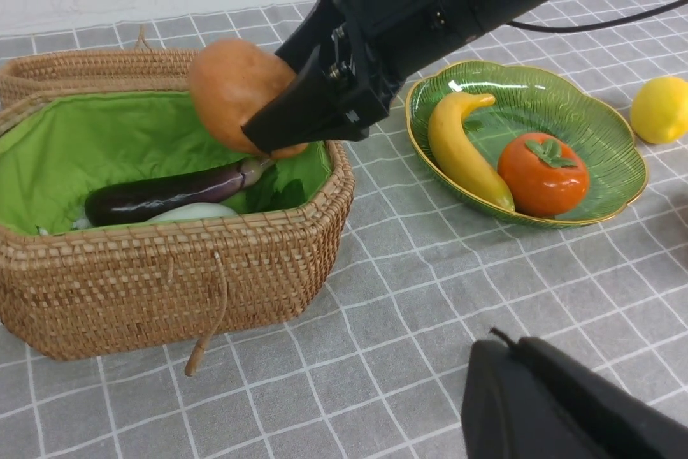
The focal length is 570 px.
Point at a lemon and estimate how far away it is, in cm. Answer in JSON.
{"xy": [659, 108], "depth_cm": 67.8}
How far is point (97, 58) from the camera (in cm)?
60.9
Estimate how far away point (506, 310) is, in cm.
52.5
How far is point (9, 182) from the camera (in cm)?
43.4
